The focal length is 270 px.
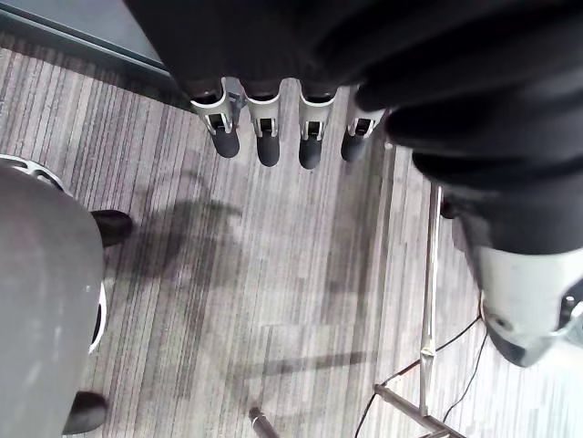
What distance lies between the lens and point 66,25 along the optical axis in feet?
1.285

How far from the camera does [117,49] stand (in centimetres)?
43.4

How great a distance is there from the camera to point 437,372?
973 millimetres

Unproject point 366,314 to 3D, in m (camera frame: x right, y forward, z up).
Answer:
(0.200, 0.831, -0.262)

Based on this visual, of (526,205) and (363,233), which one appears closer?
(526,205)

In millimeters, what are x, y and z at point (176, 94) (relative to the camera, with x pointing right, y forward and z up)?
(-260, 584, 278)

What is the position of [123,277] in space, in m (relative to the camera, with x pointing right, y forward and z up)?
(-0.340, 0.535, -0.098)

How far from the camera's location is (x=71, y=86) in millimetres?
496

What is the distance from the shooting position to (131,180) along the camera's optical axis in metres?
0.542

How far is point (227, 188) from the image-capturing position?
63.7cm

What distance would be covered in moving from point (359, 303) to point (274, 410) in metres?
0.354

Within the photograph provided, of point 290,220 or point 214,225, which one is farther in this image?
point 290,220

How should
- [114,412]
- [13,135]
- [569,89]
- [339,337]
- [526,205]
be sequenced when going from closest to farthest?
[569,89] → [526,205] → [13,135] → [114,412] → [339,337]

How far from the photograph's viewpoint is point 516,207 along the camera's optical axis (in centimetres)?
7.3

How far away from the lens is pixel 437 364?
38.36 inches

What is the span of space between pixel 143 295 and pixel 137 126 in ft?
1.094

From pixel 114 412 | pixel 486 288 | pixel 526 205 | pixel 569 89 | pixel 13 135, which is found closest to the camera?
pixel 569 89

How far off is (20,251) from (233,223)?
0.496 metres

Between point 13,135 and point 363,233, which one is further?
point 363,233

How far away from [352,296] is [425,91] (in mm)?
793

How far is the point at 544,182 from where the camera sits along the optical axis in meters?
0.064

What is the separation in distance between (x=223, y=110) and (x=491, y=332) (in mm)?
160

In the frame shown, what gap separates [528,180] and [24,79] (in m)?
0.697
